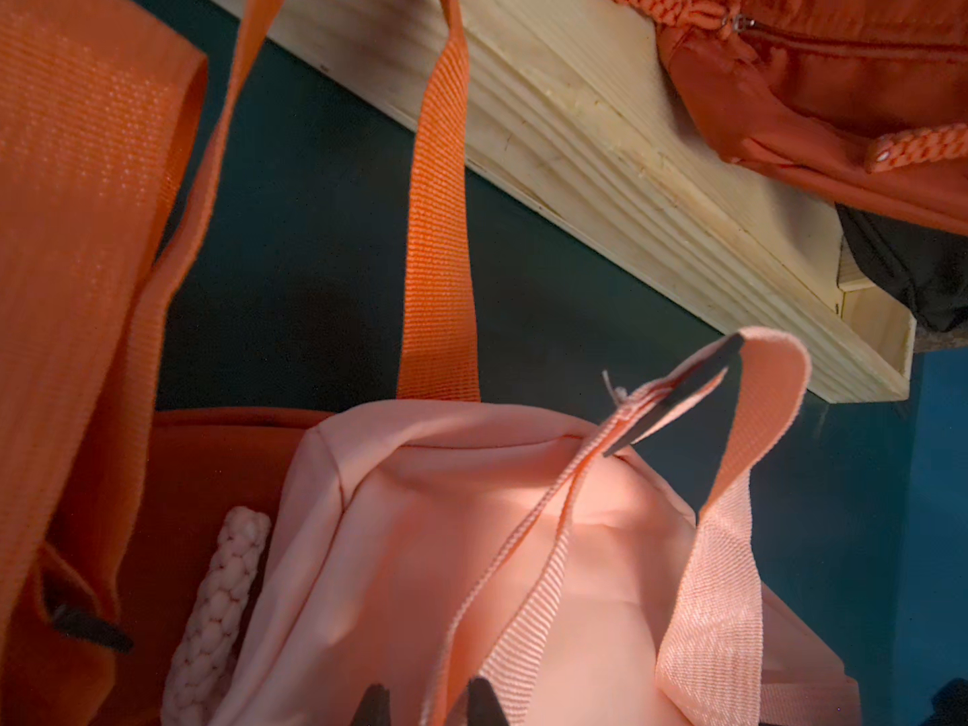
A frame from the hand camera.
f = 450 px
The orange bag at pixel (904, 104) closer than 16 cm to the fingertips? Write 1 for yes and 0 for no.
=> 0
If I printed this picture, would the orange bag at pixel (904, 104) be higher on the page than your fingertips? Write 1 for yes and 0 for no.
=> 1
